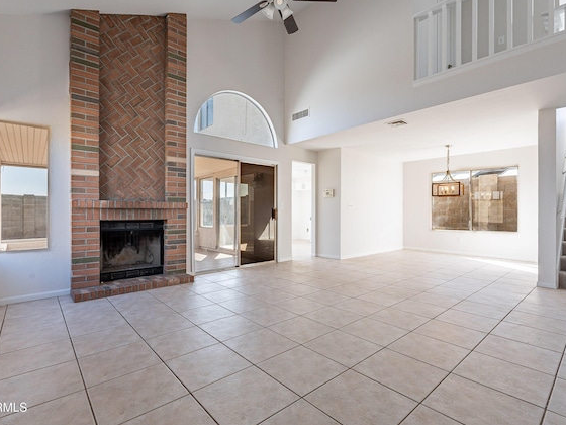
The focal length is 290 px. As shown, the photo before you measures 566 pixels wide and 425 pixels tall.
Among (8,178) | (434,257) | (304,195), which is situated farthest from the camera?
(304,195)

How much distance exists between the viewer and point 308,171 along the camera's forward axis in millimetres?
9667

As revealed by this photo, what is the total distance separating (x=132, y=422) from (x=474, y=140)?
683 cm

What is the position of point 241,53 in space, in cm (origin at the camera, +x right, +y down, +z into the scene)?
(-79, -299, 550)

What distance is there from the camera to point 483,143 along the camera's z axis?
6187mm

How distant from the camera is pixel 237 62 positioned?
17.9ft

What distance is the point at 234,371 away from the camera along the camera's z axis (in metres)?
2.02

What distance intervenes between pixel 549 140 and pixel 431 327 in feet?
11.6

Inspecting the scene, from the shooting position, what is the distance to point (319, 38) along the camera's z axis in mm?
5564

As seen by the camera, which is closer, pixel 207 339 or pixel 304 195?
pixel 207 339

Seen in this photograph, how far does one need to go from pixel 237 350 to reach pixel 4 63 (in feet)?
13.8

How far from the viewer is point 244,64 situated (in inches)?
219

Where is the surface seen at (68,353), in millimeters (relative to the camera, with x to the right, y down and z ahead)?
(-1677, 1100, 2272)

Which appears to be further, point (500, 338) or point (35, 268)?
point (35, 268)

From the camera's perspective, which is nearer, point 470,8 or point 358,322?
point 358,322

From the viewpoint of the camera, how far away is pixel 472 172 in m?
7.46

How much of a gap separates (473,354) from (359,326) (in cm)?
91

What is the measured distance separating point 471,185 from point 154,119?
24.2 ft

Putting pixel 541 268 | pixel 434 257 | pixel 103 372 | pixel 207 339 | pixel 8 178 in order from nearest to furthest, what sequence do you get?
pixel 103 372 < pixel 207 339 < pixel 8 178 < pixel 541 268 < pixel 434 257

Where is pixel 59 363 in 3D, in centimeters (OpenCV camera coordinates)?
(-163, 110, 212)

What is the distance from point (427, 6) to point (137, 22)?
4.23 meters

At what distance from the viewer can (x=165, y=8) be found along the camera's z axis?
431 centimetres

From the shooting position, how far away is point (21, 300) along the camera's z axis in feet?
11.5
